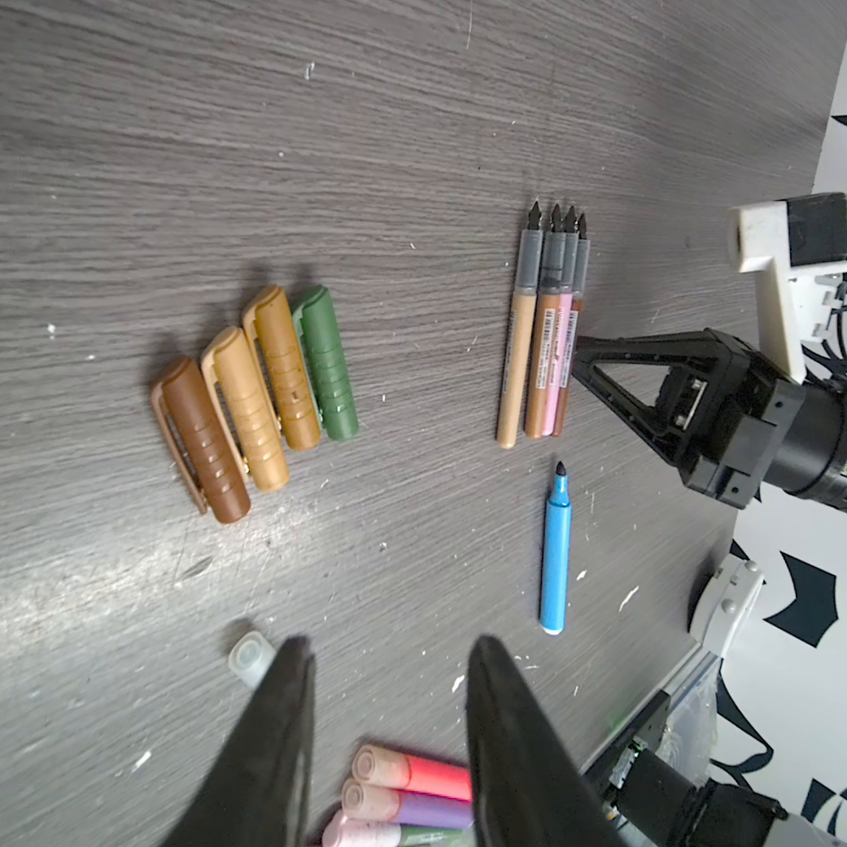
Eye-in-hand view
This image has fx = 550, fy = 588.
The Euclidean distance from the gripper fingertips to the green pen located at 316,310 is 126 mm.
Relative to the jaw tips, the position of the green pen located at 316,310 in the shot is higher.
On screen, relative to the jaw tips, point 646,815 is lower.
